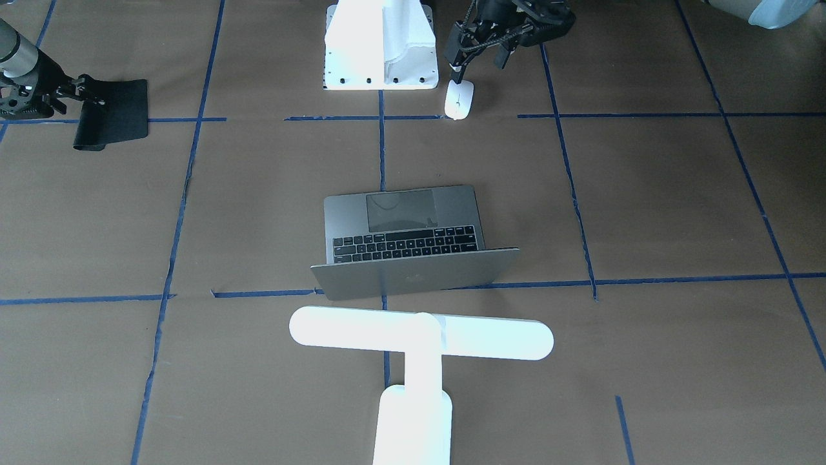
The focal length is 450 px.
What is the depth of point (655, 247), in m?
0.895
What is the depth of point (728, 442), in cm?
75.2
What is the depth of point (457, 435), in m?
0.738
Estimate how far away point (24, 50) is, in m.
0.756
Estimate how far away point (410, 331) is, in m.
0.461
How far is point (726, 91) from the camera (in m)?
1.071
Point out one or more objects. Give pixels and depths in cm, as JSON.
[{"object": "black mouse pad", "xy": [113, 111], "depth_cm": 97.0}, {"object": "grey open laptop", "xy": [361, 252], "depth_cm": 85.2}, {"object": "white desk lamp", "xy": [413, 424], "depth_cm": 42.3}]
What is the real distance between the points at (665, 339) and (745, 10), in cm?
56.9
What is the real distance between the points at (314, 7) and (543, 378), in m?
1.017
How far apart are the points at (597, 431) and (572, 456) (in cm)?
5.9
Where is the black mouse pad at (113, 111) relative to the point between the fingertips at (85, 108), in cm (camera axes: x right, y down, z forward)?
4.5, 0.1, 2.1
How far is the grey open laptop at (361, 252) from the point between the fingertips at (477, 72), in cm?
38.1
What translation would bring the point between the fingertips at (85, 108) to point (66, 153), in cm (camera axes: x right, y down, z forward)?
-2.3, 10.1, -2.4
